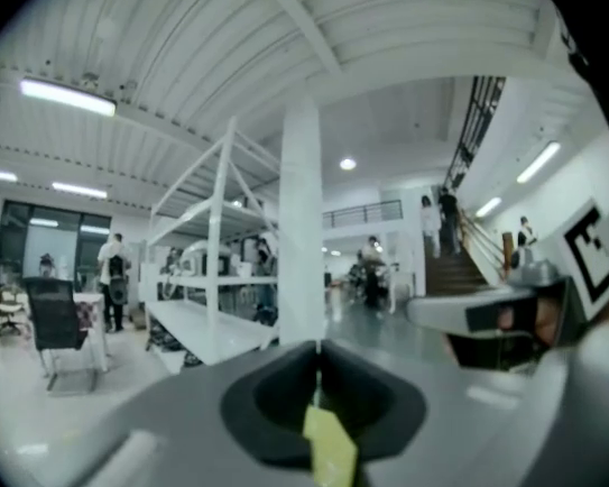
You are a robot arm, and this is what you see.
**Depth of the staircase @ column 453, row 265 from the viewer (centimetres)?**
278 cm

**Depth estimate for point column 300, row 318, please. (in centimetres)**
97 cm

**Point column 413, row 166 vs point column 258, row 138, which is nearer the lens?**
point column 258, row 138

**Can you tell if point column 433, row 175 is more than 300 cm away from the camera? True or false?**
true

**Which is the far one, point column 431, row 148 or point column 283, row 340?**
point column 431, row 148

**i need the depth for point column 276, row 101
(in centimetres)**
159 cm

